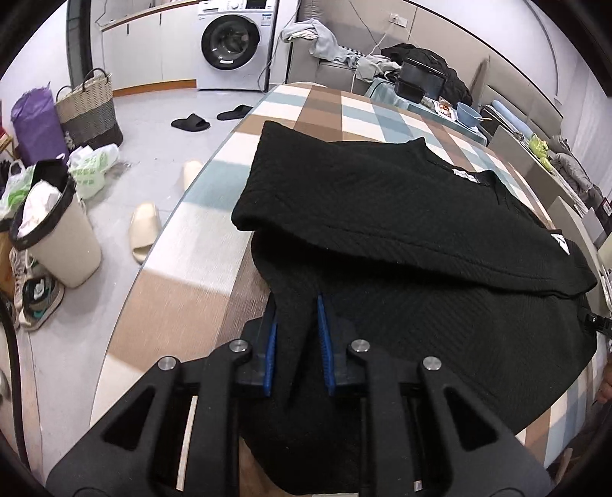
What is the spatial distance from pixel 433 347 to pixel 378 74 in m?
1.903

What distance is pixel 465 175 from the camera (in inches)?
12.06

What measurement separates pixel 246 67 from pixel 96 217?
1.811 m

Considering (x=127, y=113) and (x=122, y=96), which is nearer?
(x=127, y=113)

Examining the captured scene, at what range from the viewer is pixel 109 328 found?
543 mm

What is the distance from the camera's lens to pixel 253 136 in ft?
0.942

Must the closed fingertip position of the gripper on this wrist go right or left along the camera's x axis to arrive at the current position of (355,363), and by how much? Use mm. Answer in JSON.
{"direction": "right", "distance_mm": 19}

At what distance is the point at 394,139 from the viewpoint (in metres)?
0.353

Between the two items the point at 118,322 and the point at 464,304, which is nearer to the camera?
the point at 118,322

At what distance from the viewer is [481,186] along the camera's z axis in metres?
0.298

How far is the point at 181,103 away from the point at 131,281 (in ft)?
5.731

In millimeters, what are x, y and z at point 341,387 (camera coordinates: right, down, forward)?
(13, 46, 64)

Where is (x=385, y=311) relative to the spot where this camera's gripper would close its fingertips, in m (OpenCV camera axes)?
(0.057, 0.012, 0.015)

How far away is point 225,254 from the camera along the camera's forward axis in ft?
0.560

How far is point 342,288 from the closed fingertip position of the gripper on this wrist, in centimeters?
3.4

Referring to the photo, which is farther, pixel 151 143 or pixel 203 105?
pixel 203 105

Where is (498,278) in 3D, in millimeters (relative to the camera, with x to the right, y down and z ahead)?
(186, 34, 161)

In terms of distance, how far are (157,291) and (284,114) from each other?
325 millimetres

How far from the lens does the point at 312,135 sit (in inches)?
12.08

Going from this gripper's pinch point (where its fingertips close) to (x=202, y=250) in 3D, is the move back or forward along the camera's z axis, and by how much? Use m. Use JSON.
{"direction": "forward", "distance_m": 0.040}

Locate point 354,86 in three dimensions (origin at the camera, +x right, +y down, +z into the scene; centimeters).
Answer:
(42.9, -122.0, 153.1)

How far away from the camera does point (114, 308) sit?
589mm

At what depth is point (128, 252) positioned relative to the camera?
2.382 feet

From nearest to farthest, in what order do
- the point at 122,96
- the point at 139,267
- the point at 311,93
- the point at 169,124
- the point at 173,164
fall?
the point at 311,93 < the point at 139,267 < the point at 173,164 < the point at 169,124 < the point at 122,96

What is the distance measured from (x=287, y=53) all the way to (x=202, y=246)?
2.025 meters

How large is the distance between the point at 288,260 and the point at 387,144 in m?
0.232

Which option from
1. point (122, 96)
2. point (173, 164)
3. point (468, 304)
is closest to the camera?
point (468, 304)
